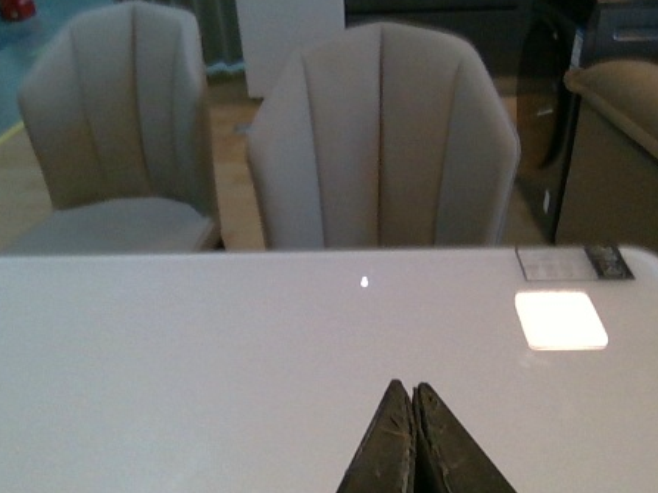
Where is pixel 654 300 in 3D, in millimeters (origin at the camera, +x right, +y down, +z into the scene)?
(390, 65, 678)

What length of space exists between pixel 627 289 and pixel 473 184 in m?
0.343

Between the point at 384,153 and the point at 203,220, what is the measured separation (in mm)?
642

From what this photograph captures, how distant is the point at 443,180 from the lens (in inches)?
39.77

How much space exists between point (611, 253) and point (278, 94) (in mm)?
569

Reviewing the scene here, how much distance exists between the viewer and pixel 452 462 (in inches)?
3.02

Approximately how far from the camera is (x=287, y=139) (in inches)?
38.78

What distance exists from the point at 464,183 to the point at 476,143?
70mm

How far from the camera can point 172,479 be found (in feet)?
1.622

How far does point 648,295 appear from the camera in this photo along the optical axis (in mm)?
690

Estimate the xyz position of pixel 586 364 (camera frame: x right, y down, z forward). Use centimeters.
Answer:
(27.0, 12.3, 59.4)

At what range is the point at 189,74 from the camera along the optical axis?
4.239 feet

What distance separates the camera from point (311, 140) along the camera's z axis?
100.5 cm

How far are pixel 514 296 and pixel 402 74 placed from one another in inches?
18.28

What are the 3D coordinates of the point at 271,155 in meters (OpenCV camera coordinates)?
(-0.093, -0.150, 0.978)

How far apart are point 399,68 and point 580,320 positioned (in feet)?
1.756

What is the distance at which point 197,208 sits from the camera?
5.008ft

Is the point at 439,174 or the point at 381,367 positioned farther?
the point at 439,174

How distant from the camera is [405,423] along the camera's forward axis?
86 millimetres

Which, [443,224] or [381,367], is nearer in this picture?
[381,367]
